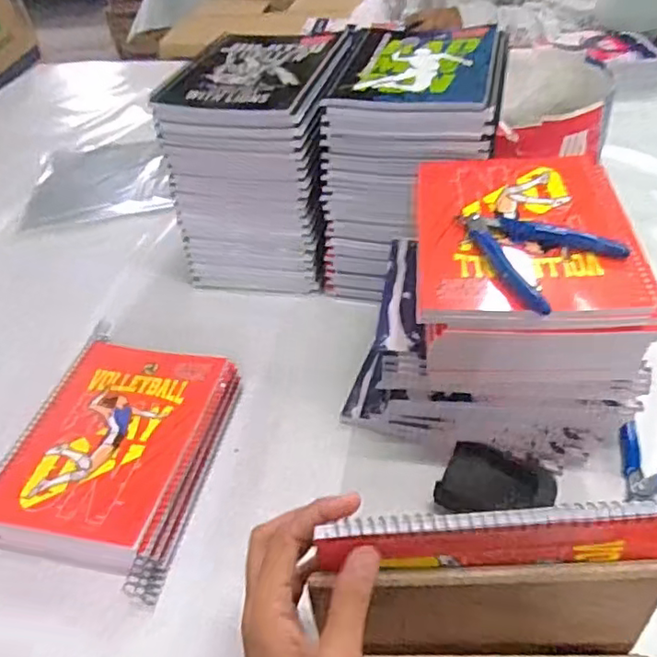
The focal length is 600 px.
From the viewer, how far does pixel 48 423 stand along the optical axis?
520mm

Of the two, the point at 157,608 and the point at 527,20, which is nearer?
the point at 157,608

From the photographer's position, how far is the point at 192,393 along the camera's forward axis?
1.762ft

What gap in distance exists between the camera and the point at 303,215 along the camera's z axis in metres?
0.616

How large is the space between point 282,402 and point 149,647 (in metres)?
0.236

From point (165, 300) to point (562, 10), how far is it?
2.863 feet

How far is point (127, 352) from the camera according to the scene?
0.585 meters

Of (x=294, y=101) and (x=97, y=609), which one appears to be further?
(x=294, y=101)

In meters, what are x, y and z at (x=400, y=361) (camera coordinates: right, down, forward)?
(0.057, 0.026, 0.468)

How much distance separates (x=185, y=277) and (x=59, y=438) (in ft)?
0.871

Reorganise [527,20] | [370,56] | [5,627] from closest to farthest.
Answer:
1. [5,627]
2. [370,56]
3. [527,20]

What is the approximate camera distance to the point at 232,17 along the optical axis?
1272mm

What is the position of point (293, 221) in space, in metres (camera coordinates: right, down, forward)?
(-0.036, -0.112, 0.621)

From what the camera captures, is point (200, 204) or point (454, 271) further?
point (200, 204)

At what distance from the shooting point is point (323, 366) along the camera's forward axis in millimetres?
605

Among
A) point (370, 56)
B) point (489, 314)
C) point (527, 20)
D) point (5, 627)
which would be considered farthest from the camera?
point (527, 20)

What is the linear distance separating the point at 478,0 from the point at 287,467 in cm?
93.6

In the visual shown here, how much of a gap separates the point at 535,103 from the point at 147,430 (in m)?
0.672

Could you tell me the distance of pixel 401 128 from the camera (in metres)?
0.539

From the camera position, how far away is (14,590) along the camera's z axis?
44.8 centimetres

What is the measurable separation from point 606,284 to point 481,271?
0.269 feet

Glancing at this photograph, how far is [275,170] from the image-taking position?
1.904ft

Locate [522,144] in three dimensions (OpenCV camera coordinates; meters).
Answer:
(0.228, -0.217, 0.701)
